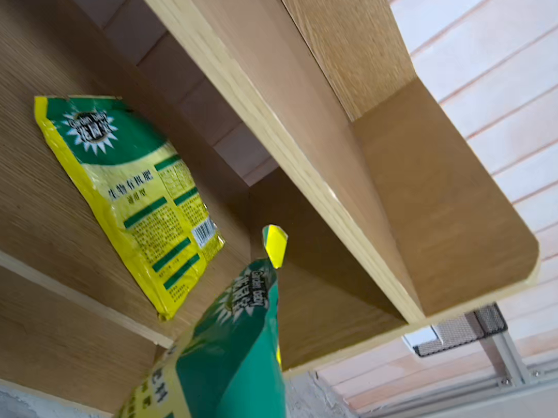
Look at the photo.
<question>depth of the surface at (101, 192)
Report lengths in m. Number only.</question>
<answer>0.221</answer>
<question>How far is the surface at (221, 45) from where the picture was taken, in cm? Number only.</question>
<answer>11.9</answer>
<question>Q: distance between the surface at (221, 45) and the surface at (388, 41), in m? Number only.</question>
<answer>0.300</answer>
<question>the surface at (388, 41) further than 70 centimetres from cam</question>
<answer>no</answer>
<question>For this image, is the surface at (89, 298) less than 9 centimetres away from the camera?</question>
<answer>no</answer>
